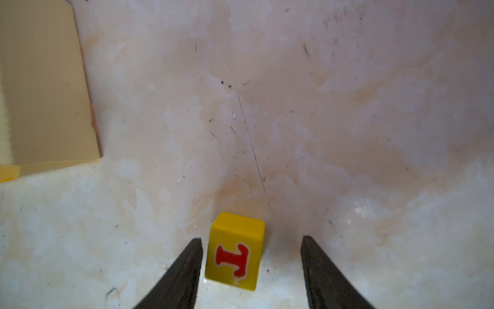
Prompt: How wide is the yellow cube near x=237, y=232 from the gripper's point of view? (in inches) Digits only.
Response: 1.1

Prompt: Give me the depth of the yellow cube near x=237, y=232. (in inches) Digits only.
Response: 3.6

